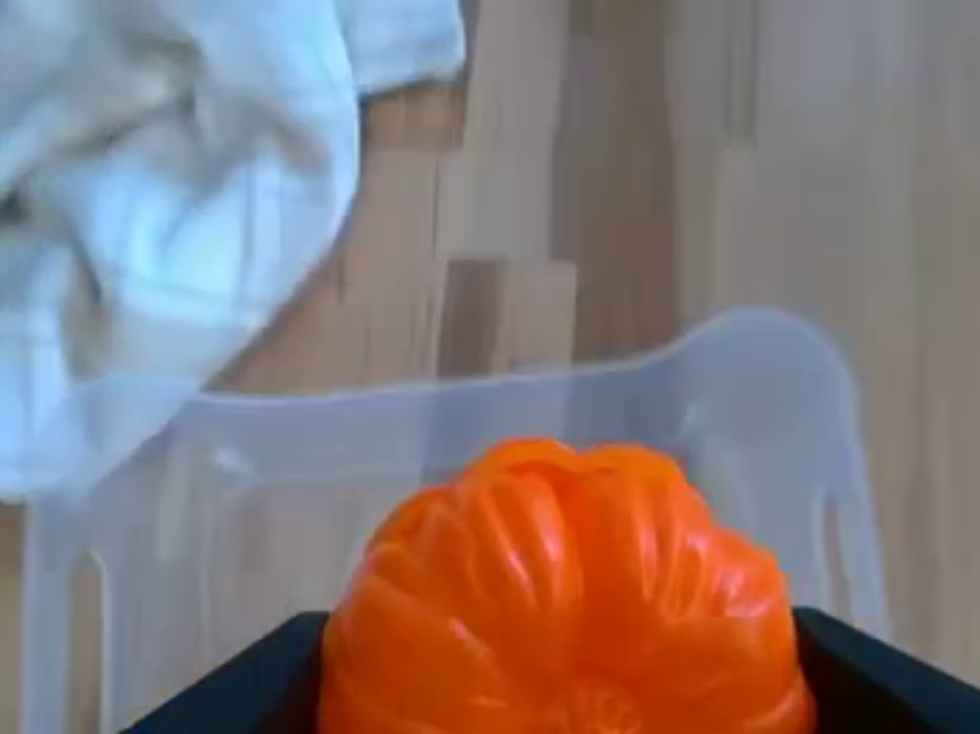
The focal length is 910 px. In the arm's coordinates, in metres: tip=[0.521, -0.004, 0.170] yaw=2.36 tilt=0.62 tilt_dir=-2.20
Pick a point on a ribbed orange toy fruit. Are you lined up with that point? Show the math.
Ribbed orange toy fruit: pixel (565, 724)
Going straight down, the gripper lands at: (566, 648)
Offset right in the picture: about 0.001 m
Offset up in the picture: about -0.009 m
Picture right, in the arm's axes = (cos(yaw), sin(yaw)) = (cos(2.36), sin(2.36)) = (-0.710, 0.704)
Picture up, in the arm's axes = (-sin(yaw), cos(yaw)) = (-0.704, -0.710)
Move = offset right * picture right + offset up * picture up = 0.001 * (-0.710, 0.704) + (-0.009) * (-0.704, -0.710) = (0.006, 0.007) m
Target = tip + move = (0.521, -0.004) + (0.006, 0.007) = (0.527, 0.003) m
Distance to move = sqrt(0.006^2 + 0.007^2) = 0.009 m
Lined up (within 0.02 m)? 0.009 < 0.02, so yes
